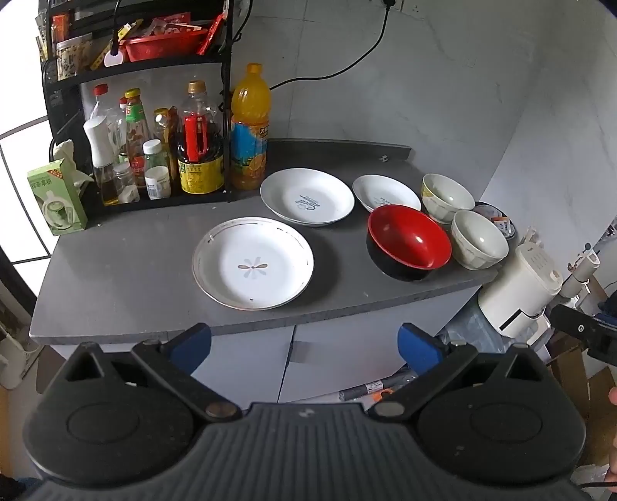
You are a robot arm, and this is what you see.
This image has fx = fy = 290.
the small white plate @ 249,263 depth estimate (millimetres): 486
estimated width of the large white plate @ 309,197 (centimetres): 20
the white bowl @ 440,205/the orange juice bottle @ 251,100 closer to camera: orange juice bottle
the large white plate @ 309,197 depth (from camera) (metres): 0.64
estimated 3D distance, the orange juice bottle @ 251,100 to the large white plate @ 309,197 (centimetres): 25
